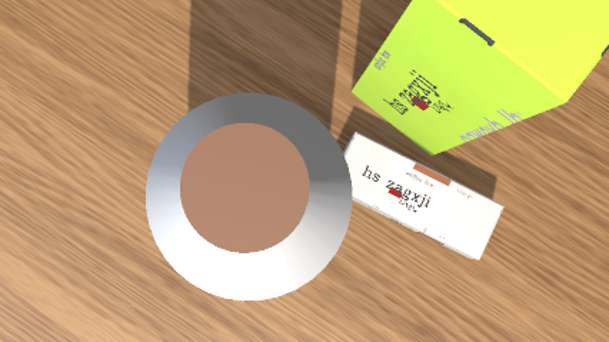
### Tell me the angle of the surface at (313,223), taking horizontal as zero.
63°

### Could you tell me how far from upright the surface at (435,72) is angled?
0°

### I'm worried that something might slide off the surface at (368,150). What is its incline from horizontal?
0°

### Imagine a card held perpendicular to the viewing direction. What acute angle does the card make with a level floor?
5°

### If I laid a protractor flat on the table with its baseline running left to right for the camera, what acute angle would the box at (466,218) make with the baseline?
26°

